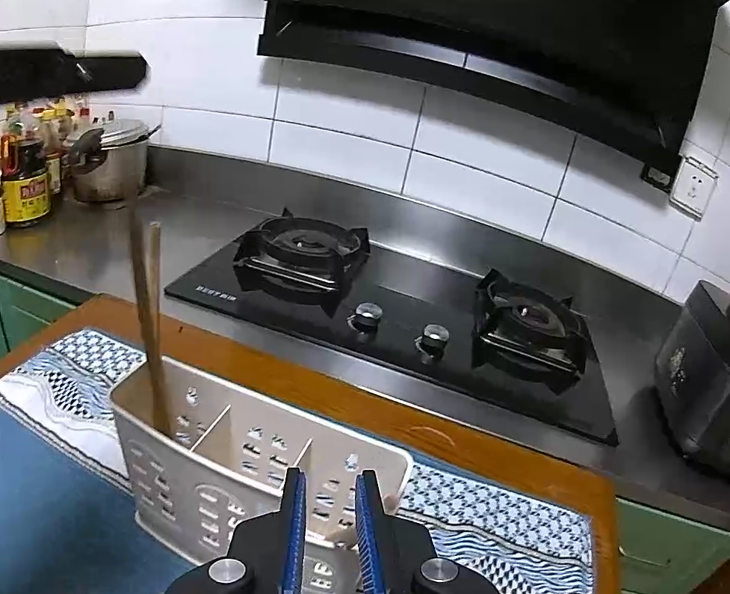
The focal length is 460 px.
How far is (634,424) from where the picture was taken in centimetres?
64.8

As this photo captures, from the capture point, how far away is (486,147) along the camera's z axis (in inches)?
36.21

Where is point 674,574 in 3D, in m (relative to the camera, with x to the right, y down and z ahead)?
(0.571, 0.455, 0.568)

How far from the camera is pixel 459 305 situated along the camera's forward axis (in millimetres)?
858

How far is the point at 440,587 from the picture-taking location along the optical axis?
69mm

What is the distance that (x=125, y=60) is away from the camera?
6.08 inches

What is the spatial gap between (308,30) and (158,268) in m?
0.794

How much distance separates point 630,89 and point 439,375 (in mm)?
666

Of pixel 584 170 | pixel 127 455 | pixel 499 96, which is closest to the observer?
pixel 127 455

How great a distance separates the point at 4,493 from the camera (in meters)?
0.292

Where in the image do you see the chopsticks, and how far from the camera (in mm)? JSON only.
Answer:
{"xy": [151, 324], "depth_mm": 287}

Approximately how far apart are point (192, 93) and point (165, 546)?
41.43 inches

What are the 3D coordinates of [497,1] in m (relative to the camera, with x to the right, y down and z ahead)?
(0.256, -0.563, 0.713)

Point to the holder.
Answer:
[207, 458]

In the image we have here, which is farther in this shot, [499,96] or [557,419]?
[499,96]

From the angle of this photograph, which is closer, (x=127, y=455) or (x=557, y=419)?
(x=127, y=455)

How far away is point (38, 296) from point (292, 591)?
33.88 inches

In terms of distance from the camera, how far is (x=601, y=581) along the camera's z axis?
0.355m

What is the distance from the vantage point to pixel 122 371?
466mm
